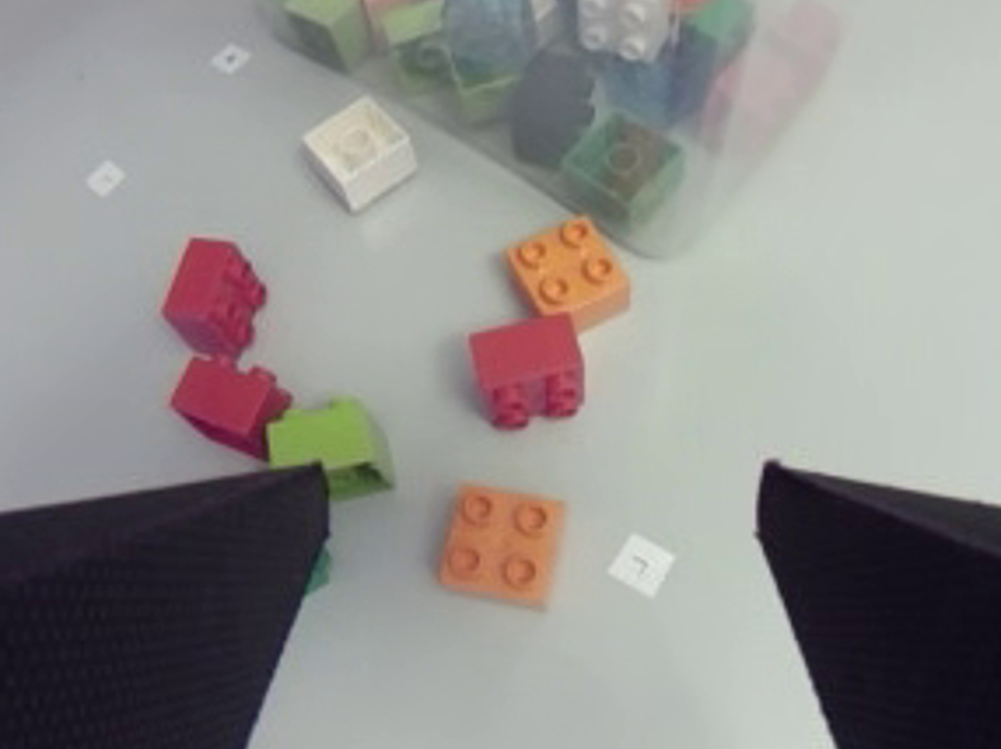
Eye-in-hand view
<question>Planning a pinch grasp on the orange brick: how wide is it (cm)?</question>
<answer>3</answer>
<question>Estimate depth: the orange brick. Use cm.</question>
<answer>22</answer>
